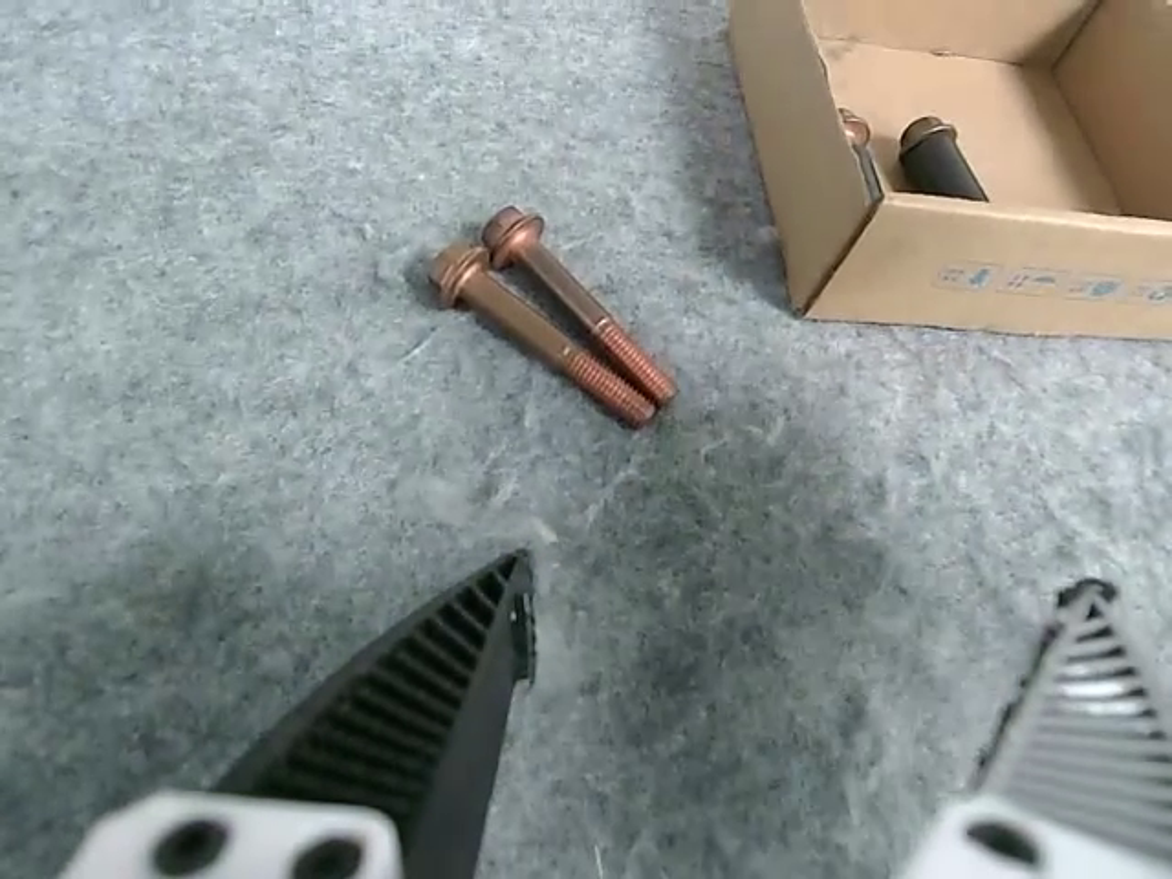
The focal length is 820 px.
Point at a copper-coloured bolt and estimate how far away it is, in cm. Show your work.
Position in the image: (462, 275)
Opposite edges: (439, 253), (615, 417)
Size in pixels = sqrt((615 - 439)**2 + (417 - 253)**2) = 241 px
True size ~ 6.9 cm
Depth = focal length * true size / size in pixels = 820 * 6.9 / 241 = 23.5 cm
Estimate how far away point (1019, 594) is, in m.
0.230
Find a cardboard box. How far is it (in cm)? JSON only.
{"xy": [1052, 90], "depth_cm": 36.0}
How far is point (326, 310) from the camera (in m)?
0.236
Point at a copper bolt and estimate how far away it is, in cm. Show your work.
Position in the image: (510, 233)
Opposite edges: (492, 217), (671, 396)
Size in pixels = sqrt((671 - 492)**2 + (396 - 217)**2) = 253 px
True size ~ 7.6 cm
Depth = focal length * true size / size in pixels = 820 * 7.6 / 253 = 24.6 cm
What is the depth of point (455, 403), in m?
0.228
